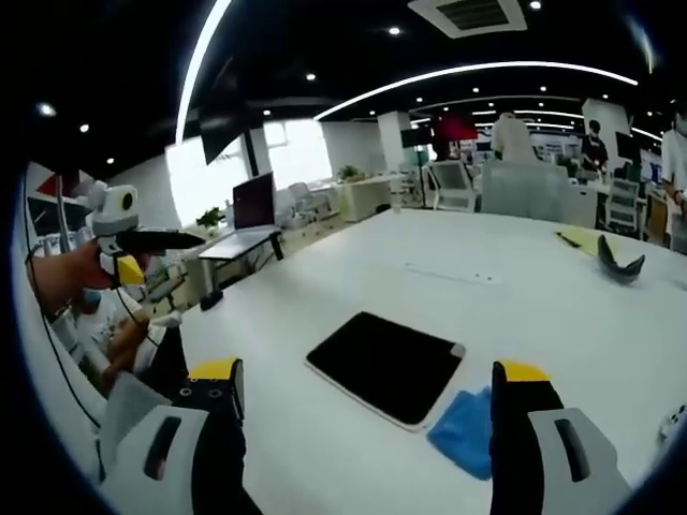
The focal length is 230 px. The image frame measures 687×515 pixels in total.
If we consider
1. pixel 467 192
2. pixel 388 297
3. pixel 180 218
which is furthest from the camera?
pixel 180 218

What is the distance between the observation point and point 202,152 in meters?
3.248

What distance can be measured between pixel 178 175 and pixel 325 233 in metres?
3.154

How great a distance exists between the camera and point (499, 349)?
29.2cm

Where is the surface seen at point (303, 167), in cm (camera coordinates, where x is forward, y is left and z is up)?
(498.4, 133.1, 231.2)

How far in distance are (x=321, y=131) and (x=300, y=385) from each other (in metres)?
6.082

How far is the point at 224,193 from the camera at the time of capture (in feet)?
12.315

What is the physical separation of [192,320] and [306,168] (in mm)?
5182

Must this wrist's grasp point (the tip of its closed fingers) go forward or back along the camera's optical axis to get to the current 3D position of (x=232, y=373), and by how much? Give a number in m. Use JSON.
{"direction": "back", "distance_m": 0.042}

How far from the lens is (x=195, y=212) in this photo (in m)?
3.393

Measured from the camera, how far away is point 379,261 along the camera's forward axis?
0.680m

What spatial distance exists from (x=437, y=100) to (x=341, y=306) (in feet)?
21.185

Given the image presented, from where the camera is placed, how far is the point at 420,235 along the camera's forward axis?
82.1 centimetres

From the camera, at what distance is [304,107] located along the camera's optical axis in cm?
435.5

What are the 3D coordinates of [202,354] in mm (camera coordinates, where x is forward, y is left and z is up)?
(403, 362, -210)

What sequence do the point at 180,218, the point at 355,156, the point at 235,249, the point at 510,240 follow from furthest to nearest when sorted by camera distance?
1. the point at 355,156
2. the point at 180,218
3. the point at 235,249
4. the point at 510,240

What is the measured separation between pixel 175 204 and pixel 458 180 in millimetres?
4518

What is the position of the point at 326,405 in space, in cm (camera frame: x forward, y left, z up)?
(27.5, 4.5, -20.1)

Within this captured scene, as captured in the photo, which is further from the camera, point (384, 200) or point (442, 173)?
point (384, 200)

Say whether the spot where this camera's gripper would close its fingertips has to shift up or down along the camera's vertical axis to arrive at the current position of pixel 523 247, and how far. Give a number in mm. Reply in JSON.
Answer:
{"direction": "up", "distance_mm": 108}

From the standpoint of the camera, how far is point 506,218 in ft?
2.727

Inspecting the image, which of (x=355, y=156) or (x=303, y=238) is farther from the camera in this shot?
(x=355, y=156)

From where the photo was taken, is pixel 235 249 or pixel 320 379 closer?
pixel 320 379

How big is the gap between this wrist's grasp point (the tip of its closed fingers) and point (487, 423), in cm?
19.2

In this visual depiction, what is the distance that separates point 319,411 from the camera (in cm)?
26.7

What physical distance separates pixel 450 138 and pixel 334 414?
3121mm

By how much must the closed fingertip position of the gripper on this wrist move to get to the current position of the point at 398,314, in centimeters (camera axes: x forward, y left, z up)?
(30.8, -6.8, -4.5)
